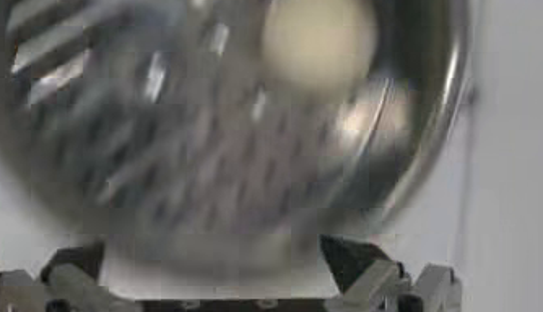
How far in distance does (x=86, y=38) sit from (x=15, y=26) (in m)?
0.042

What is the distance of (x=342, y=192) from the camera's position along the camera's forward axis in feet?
1.161

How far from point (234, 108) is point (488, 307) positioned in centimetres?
38.8

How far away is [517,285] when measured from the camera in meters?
0.589

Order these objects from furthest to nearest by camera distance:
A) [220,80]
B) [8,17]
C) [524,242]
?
[524,242], [220,80], [8,17]

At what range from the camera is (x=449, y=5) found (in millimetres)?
326

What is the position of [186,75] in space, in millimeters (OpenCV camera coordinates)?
(-54, -51, 334)

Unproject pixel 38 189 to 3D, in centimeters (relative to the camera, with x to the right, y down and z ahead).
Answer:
(-13.4, 1.9, 29.6)

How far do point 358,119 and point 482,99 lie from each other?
10.72 inches

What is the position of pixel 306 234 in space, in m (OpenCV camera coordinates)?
(0.020, 0.049, 0.347)

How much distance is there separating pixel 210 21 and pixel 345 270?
0.642 ft

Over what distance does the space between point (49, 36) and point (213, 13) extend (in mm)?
102

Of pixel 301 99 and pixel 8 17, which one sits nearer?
pixel 8 17

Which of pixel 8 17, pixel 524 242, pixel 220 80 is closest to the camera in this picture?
pixel 8 17

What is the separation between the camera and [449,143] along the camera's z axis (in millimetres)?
589

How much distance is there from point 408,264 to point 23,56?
0.432 m

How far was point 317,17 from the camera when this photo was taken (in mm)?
323

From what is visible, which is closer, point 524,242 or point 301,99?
point 301,99

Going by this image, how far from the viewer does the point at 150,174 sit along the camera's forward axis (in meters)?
0.329

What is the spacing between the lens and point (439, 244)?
0.593 meters

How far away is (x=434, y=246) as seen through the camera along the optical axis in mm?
591

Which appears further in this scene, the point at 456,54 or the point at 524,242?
the point at 524,242

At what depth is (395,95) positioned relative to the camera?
34.8 centimetres
